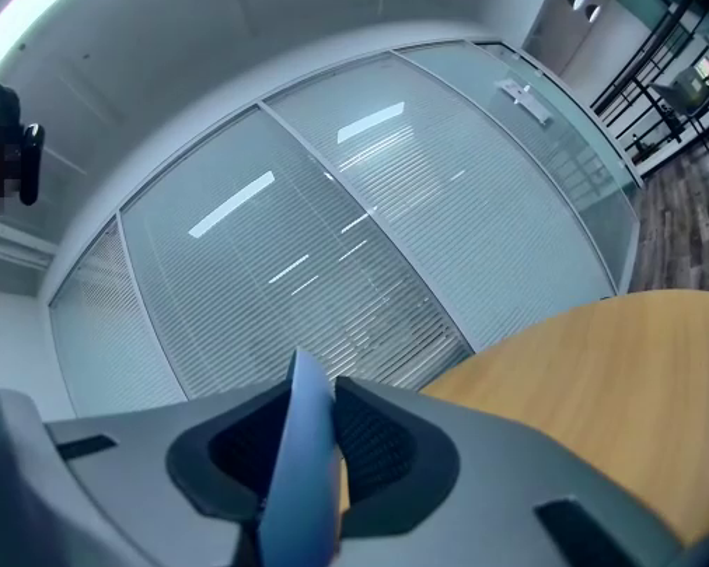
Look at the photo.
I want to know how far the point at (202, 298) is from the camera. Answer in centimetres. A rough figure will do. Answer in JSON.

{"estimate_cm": 77}

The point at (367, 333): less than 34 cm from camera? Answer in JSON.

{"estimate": false}

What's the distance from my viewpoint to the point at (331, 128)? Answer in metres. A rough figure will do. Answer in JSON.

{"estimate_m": 0.94}

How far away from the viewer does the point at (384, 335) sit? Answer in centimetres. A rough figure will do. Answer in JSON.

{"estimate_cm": 80}

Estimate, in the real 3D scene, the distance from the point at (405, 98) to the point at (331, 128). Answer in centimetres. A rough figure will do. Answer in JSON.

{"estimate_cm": 53}

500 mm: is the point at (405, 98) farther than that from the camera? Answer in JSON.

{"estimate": true}

